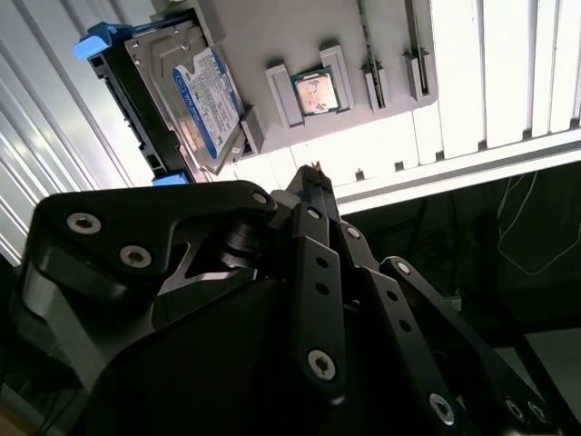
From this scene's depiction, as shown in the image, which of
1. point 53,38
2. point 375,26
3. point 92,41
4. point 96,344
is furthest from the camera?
point 53,38

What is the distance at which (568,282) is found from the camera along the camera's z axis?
1.497 meters

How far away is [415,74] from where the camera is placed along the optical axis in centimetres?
28.5

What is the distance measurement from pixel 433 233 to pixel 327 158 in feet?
3.798

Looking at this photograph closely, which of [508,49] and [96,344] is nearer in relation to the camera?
[96,344]

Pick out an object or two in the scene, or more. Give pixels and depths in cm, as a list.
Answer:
- grey plastic fixture tray [300, 36]: 29.4 cm

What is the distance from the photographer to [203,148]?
22.1 cm

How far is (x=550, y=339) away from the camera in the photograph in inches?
62.00

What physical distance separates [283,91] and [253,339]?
274 mm

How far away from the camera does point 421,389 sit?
0.068 meters

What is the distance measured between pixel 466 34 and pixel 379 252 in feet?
3.884

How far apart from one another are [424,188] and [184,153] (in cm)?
26.2

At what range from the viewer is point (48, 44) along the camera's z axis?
316 mm

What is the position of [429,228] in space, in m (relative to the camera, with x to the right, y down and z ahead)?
(0.540, 0.047, 1.375)

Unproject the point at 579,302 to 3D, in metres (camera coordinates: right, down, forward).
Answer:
(1.286, 0.385, 1.573)

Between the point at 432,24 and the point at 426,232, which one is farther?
the point at 426,232

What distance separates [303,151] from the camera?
358 millimetres

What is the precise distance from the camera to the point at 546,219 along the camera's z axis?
4.388ft
